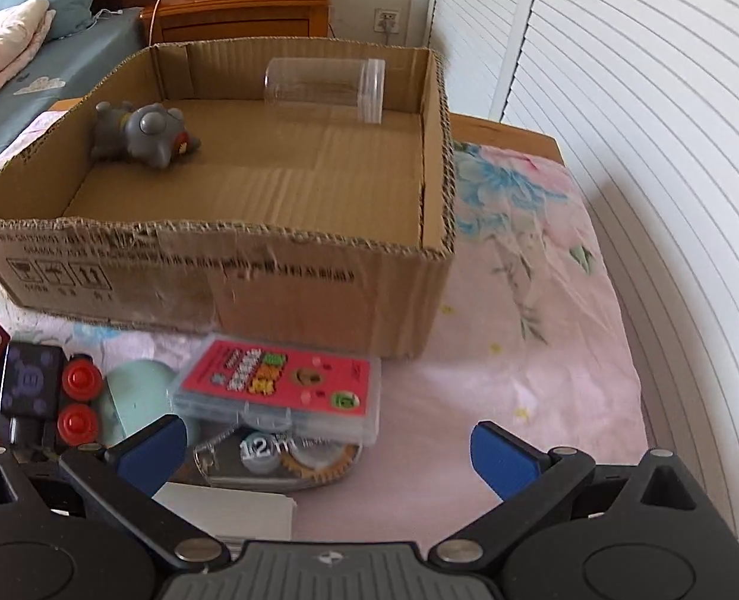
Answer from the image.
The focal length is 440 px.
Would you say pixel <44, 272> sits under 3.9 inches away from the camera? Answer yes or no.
No
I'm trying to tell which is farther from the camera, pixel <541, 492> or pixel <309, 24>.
Pixel <309, 24>
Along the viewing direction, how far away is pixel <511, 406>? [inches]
Around 8.2 inches
